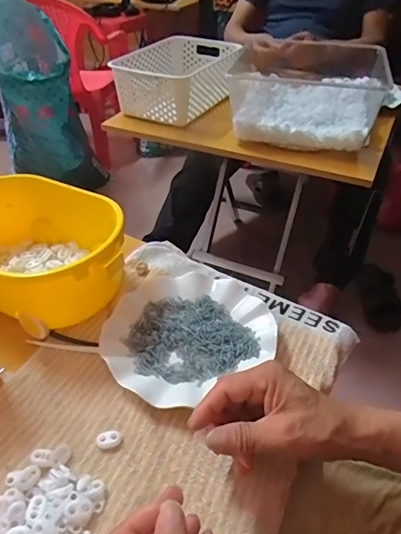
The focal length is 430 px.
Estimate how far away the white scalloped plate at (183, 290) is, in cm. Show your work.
Endpoints: (99, 339), (277, 339)
True size ≈ 20.1 cm
Size in the image = 277 − 99 = 178 px
Depth = focal length × true size / size in the image = 430 × 20.1 / 178 = 48.6 cm
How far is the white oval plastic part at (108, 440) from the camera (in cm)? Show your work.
Endpoints: (95, 440), (121, 440)
True size ≈ 2.4 cm
Size in the image = 121 − 95 = 26 px
Depth = focal length × true size / size in the image = 430 × 2.4 / 26 = 39.7 cm
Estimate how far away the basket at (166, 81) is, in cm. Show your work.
Endpoints: (108, 63), (233, 62)
True size ≈ 30.3 cm
Size in the image = √((233 − 108)² + (63 − 62)²) = 125 px
Depth = focal length × true size / size in the image = 430 × 30.3 / 125 = 104.2 cm
